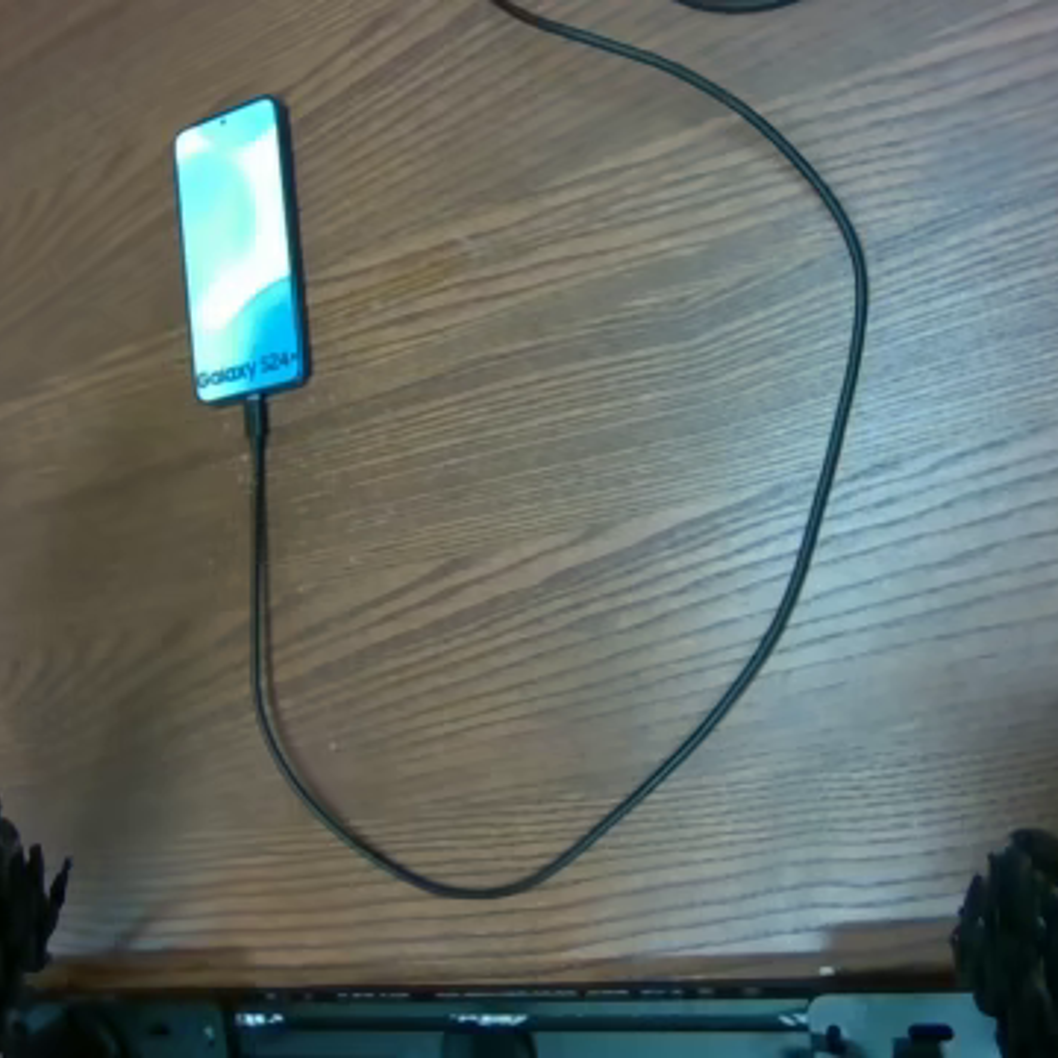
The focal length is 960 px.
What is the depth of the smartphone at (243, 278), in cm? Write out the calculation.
Actual size ~ 15.6 cm
Edge pixels: (228, 113), (254, 394)
Size in the image = sqrt((254 - 228)**2 + (394 - 113)**2) = 282 px
Distance from the camera = focal length * actual size / size in the image = 960 * 15.6 / 282 = 53.1 cm
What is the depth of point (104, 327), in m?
0.568
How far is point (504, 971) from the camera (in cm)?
45.7
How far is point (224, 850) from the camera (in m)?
0.529
